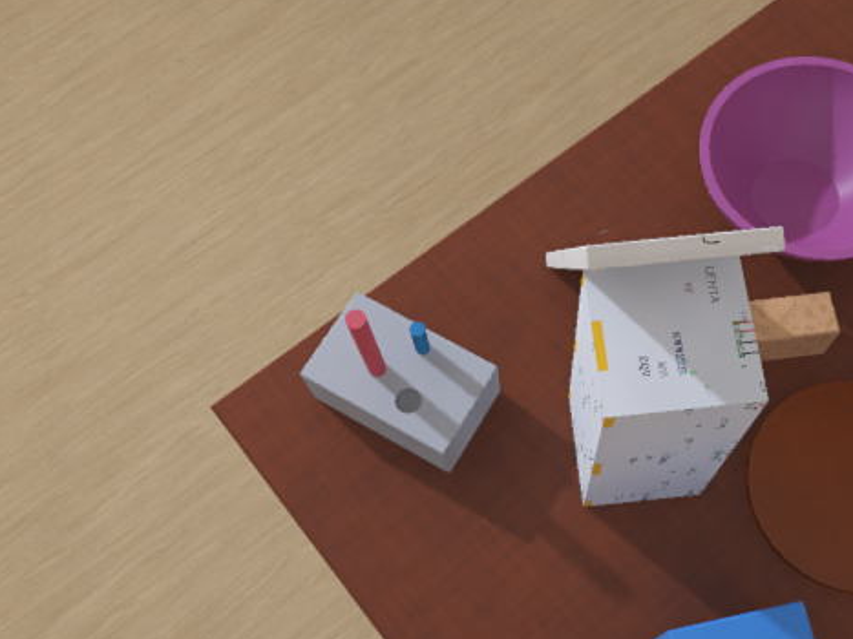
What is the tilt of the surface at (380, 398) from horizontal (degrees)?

0°

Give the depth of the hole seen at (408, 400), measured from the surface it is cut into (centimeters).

0.6 cm

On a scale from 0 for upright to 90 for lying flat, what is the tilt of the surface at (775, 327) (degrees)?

89°

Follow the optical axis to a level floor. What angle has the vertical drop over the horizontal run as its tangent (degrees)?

66°

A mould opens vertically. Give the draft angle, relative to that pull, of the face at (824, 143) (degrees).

44°

